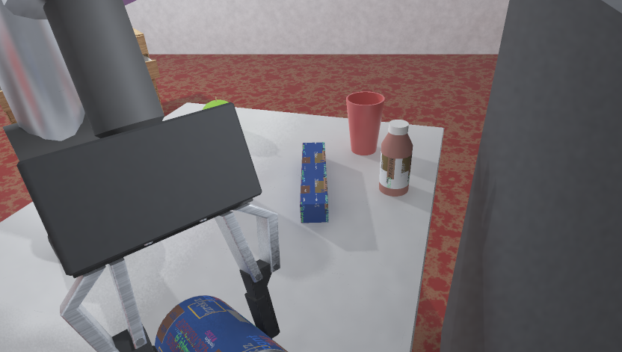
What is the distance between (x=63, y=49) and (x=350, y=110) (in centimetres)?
56.4

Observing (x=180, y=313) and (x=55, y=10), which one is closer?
(x=55, y=10)

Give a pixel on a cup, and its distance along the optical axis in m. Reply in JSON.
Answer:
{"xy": [364, 121], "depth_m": 0.733}

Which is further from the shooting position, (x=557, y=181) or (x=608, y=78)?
(x=557, y=181)

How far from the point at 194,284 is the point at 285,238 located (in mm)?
140

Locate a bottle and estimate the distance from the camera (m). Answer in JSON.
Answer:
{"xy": [395, 160], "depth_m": 0.622}

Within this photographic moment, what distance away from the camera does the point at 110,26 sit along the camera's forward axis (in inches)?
8.39

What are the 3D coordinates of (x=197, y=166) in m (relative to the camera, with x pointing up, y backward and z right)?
(0.006, -0.238, -0.068)

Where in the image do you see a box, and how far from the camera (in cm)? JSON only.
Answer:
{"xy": [314, 184], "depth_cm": 63.5}

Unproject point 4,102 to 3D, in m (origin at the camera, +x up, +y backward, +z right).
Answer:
(0.362, -1.961, -1.511)

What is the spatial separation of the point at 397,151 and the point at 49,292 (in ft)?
1.691

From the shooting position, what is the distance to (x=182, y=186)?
23.3cm

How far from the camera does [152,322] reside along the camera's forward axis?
465 mm

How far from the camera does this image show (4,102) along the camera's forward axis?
6.425 ft

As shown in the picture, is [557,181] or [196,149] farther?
[557,181]

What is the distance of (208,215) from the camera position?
242 millimetres

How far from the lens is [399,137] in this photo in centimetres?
61.2

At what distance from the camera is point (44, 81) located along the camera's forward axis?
442 mm

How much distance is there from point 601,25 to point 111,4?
0.279 m

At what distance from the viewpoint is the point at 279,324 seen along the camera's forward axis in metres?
0.455
